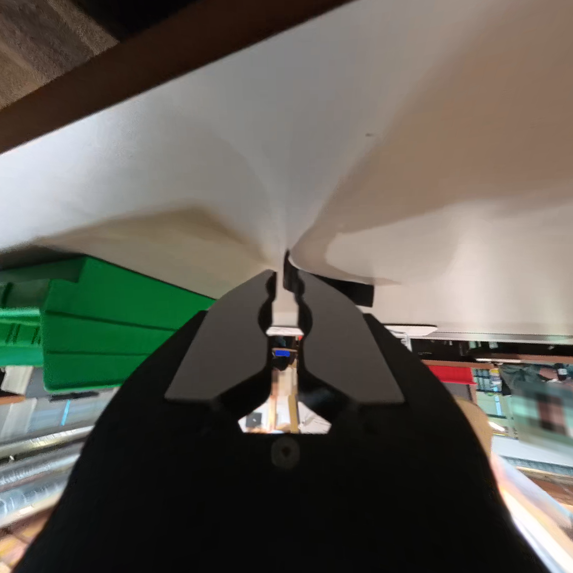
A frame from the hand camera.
**Question:** depth of the green plastic bin at (108, 325)
[a] 131 millimeters
[b] 503 millimeters
[c] 205 millimeters
[d] 321 millimeters
**Answer:** c

**Question:** Depth of the point at (334, 127) from the viewer?
[a] 277 millimeters
[b] 75 millimeters
[c] 179 millimeters
[d] 116 millimeters
**Answer:** b

**Question:** Find the distance between the point at (359, 226) and the camera.
[a] 65 millimeters
[b] 182 millimeters
[c] 92 millimeters
[d] 129 millimeters
**Answer:** d

**Question:** hey which is further back, the point at (443, 125) or the point at (19, 500)
[a] the point at (19, 500)
[b] the point at (443, 125)
**Answer:** a

